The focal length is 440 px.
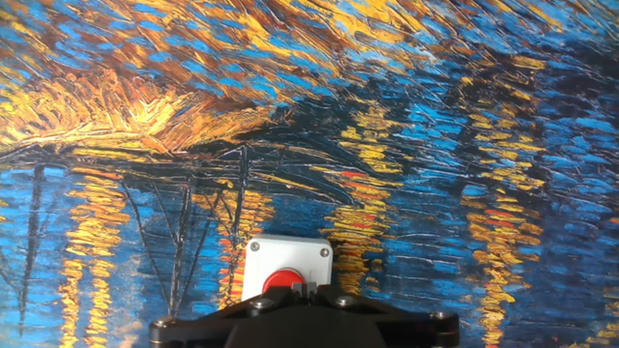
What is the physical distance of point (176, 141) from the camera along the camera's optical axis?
1.306ft

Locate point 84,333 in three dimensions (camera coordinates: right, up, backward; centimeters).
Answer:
(-20.3, -14.5, -39.1)

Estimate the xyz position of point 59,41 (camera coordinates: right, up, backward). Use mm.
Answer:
(-231, 118, -400)

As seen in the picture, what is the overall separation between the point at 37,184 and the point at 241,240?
0.190 meters

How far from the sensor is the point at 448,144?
1.312 feet

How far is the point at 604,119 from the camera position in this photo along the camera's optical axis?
403mm

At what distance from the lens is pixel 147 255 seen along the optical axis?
0.394m

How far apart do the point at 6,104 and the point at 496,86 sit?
1.470ft

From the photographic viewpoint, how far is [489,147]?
0.401m

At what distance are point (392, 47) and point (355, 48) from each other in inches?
1.33

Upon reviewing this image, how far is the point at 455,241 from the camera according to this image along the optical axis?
39.8 cm

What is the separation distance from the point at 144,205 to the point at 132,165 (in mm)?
38

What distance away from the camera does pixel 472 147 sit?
1.314ft

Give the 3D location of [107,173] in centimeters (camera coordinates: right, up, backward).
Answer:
(-18.5, -0.3, -39.6)

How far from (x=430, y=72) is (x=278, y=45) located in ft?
0.468

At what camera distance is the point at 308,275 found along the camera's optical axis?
0.334 meters

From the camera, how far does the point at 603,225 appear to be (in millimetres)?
400

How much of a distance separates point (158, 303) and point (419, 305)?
0.770 feet
